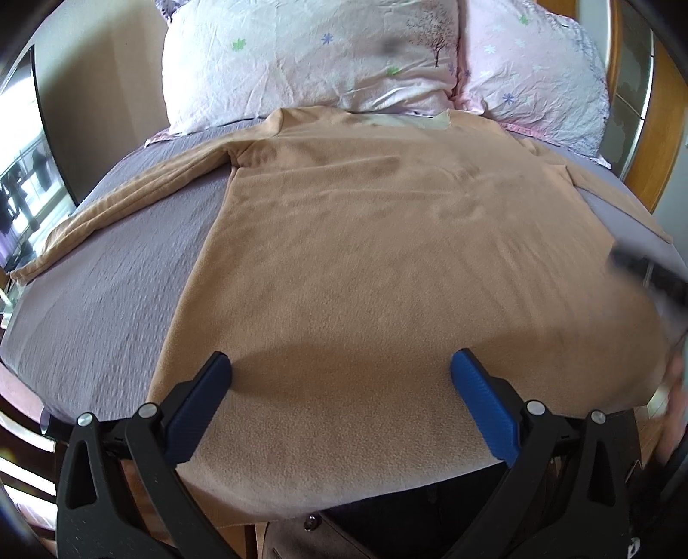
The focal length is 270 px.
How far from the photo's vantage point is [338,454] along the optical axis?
90mm

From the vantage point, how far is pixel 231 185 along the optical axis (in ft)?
0.693

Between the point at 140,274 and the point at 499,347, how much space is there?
236mm

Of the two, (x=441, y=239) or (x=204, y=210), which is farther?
(x=204, y=210)

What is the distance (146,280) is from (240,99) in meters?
0.340

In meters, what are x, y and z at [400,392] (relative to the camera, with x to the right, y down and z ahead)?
(0.025, 0.049, 0.106)

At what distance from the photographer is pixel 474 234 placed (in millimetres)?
172

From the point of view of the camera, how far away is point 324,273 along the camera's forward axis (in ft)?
0.488

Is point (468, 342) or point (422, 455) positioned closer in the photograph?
point (422, 455)

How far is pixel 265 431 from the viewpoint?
95 millimetres

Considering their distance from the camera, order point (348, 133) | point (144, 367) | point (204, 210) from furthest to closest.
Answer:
point (348, 133) → point (204, 210) → point (144, 367)

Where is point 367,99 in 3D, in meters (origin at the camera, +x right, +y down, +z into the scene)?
(0.040, -0.298, 0.359)

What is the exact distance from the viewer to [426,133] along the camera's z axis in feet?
1.013

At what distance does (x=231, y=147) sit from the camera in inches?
8.77

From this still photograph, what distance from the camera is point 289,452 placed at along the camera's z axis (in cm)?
9.0

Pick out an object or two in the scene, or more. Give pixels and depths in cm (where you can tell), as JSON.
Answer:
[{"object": "bed", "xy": [108, 310]}, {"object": "shirt", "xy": [387, 267], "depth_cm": 15.2}]

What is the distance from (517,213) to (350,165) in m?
0.159

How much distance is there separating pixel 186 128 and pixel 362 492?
0.540 m
